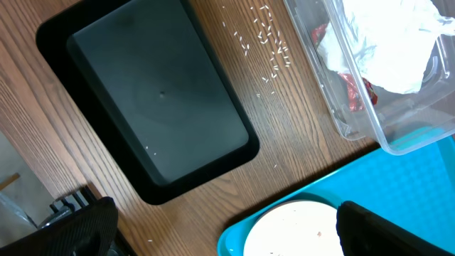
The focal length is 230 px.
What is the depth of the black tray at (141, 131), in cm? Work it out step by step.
Real span ≈ 19.1 cm
Edge pixels: (88, 120), (215, 55)
Apparent span = √((215 − 88)² + (120 − 55)²) = 143 px
Distance from the camera = focal length × real span ÷ apparent span = 230 × 19.1 ÷ 143 = 30.7 cm
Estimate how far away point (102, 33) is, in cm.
30.7
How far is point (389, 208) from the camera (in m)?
0.393
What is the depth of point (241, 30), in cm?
31.5
